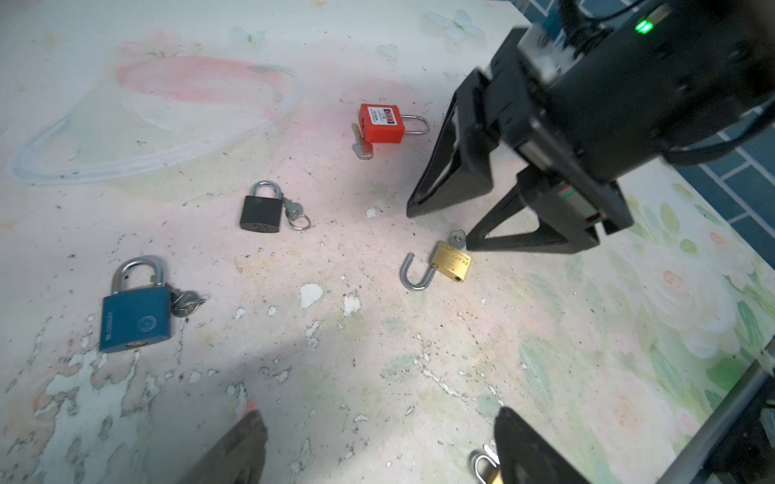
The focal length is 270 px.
left/right shift for the blue padlock located at (135, 311) (meters; positive means right): -0.161
the black padlock located at (262, 210) L-R distance from jaws (meters; use signs: + is right): -0.097
fingertip-to-red safety padlock located at (383, 128) distance (meters): 0.289
fingertip approach distance the blue padlock located at (135, 311) (meters): 0.092
axial distance tip to the black padlock located at (262, 210) (meters): 0.172
